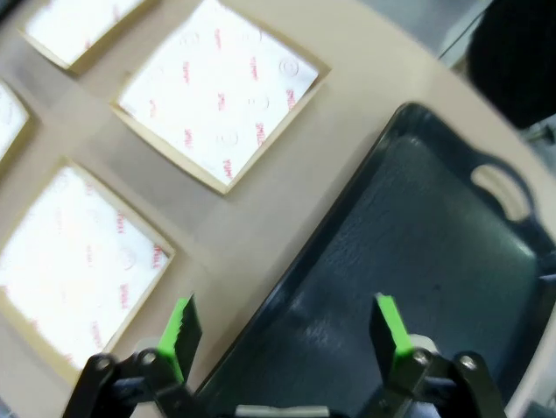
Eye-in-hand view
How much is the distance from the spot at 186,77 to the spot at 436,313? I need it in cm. 30.8 cm
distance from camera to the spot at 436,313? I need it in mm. 250 mm
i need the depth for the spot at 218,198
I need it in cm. 24.7 cm
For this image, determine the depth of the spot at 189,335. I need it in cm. 12.0 cm
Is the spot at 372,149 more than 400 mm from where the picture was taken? No
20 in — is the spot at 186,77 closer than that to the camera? Yes
